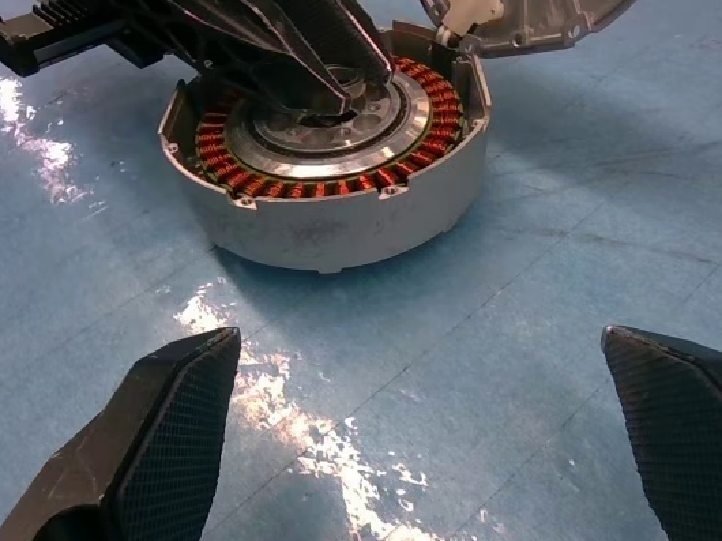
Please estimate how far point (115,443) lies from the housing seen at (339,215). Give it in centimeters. 7.9 centimeters
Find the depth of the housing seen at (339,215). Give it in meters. 0.130 meters
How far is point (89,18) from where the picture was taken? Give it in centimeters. 16.8 centimeters
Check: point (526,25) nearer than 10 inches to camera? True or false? true
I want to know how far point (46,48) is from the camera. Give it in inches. 6.5 inches
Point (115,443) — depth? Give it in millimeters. 64 millimeters
